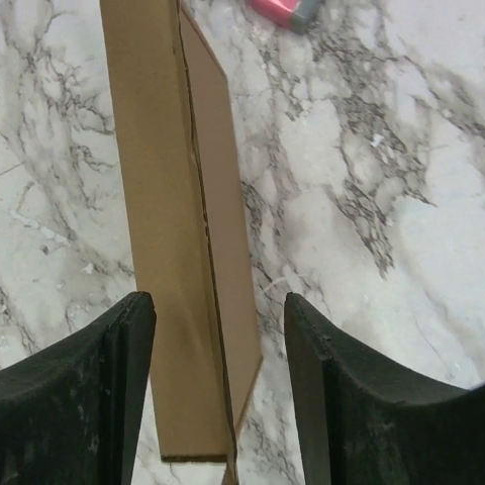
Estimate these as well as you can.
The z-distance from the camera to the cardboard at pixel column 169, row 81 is 0.17 m.
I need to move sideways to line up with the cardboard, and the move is 0.02 m to the left.
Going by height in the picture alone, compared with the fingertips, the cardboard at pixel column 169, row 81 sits higher.
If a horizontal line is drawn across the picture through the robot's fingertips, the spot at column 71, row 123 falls above it.
